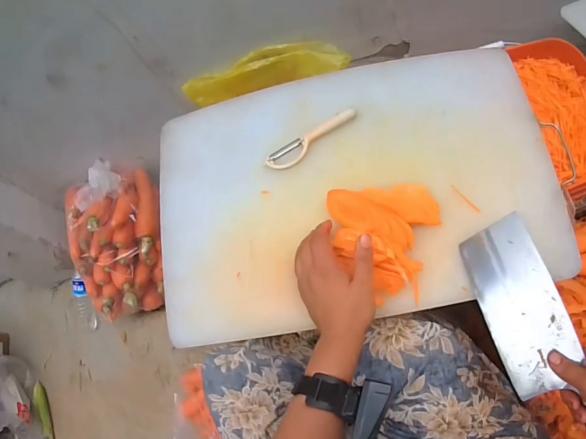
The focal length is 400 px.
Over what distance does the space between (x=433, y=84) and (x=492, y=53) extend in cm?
11.0

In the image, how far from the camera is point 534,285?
374 mm

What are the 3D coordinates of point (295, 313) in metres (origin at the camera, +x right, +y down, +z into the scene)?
(0.002, 0.117, 0.485)

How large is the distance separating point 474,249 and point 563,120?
1.216 ft

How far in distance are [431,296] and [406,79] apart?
0.310m

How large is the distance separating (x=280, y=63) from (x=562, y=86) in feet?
1.880

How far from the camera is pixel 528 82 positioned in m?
0.637

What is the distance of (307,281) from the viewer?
44.2 centimetres

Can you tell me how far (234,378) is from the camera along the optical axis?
437 mm

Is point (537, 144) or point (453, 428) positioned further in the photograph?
point (537, 144)

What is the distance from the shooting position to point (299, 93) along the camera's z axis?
56.9 centimetres

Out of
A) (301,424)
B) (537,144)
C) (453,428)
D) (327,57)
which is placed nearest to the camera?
(301,424)

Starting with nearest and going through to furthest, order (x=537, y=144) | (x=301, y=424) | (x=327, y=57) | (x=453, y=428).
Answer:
(x=301, y=424), (x=453, y=428), (x=537, y=144), (x=327, y=57)

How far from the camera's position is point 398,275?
0.450 meters

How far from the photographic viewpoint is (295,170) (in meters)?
0.539

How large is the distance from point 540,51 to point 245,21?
22.90 inches

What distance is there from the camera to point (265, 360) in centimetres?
47.2

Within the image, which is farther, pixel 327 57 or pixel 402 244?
pixel 327 57

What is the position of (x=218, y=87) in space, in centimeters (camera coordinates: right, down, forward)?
(-16.1, -27.9, 80.0)

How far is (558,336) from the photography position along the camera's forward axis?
1.133ft

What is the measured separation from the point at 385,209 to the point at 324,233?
79 millimetres

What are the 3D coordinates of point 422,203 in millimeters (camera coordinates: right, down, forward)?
(155, -20, 462)
